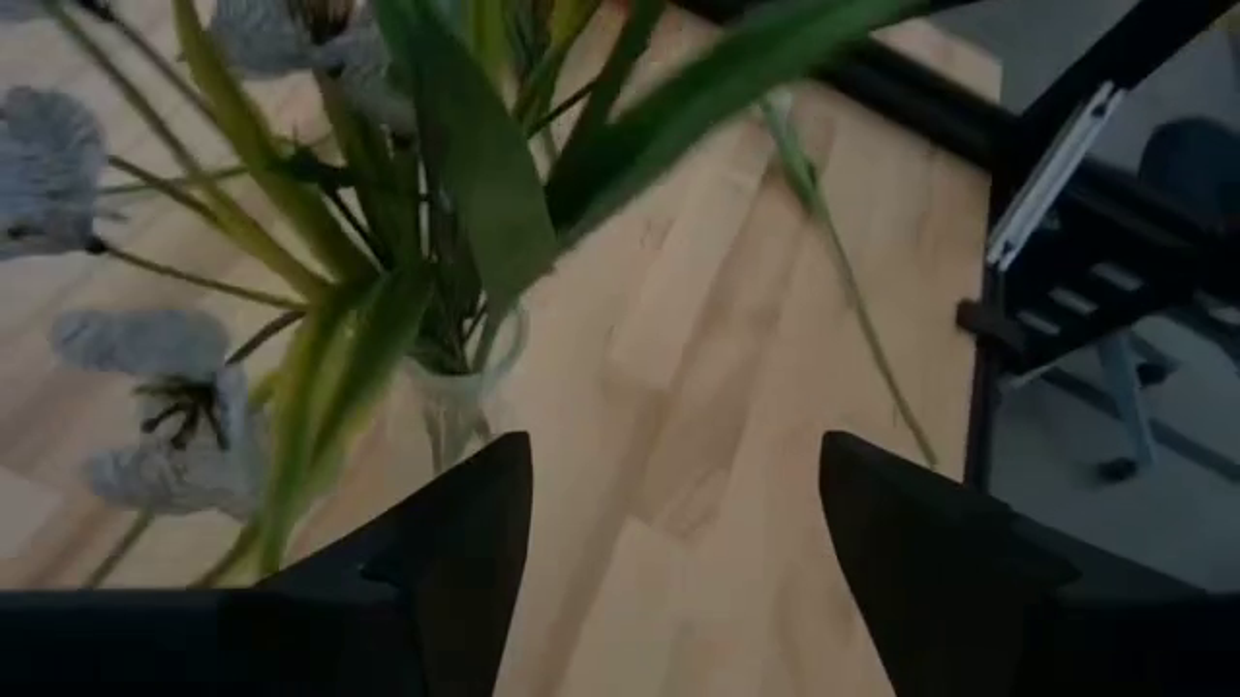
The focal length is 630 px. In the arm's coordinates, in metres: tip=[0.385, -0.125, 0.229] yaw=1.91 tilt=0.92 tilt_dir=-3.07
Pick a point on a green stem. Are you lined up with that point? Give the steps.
Green stem: pixel (97, 574)
Going straight down, the gripper lands at: (490, 625)
Gap right in the picture ≈ -0.166 m
Gap up in the picture ≈ 0.013 m
Picture right, in the arm's axes = (cos(yaw), sin(yaw)) = (cos(1.91), sin(1.91)) = (-0.333, 0.943)
Picture up, in the arm's axes = (-sin(yaw), cos(yaw)) = (-0.943, -0.333)
Move = gap right × picture right + gap up × picture up = -0.166 × (-0.333, 0.943) + 0.013 × (-0.943, -0.333) = (0.043, -0.161) m
Goal = tip + move = (0.385, -0.125) + (0.043, -0.161) = (0.428, -0.286) m
Distance to move = √(0.043² + (-0.161)²) = 0.167 m
Lined up (within 0.02 m)? 0.167 ≥ 0.02, so no
